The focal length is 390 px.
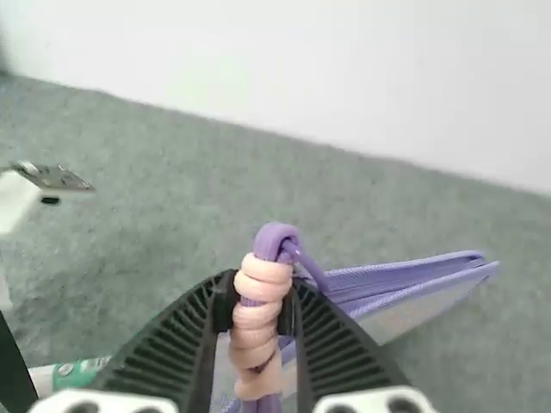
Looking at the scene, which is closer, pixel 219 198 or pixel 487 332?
pixel 487 332

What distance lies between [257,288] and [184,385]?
0.132 feet

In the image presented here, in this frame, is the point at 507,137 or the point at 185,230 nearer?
the point at 185,230

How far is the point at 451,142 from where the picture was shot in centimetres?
47.6

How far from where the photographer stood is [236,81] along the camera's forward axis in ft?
1.584

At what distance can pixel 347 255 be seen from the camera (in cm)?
38.6

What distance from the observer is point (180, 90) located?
19.94 inches

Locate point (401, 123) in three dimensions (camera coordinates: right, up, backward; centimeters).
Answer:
(14.3, 10.2, -47.4)

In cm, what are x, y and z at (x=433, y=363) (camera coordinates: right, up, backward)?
(12.3, -12.9, -32.2)

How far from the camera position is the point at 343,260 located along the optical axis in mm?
381

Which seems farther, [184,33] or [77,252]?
[184,33]

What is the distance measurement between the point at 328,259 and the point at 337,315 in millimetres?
277

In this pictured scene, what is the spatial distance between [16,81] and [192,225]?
33.9 cm

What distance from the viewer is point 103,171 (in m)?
0.416

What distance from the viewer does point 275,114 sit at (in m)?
0.501

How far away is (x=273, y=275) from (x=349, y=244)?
288mm

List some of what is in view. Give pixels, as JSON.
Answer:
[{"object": "pouch", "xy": [405, 279]}]

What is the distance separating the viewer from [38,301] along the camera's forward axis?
31.0 cm
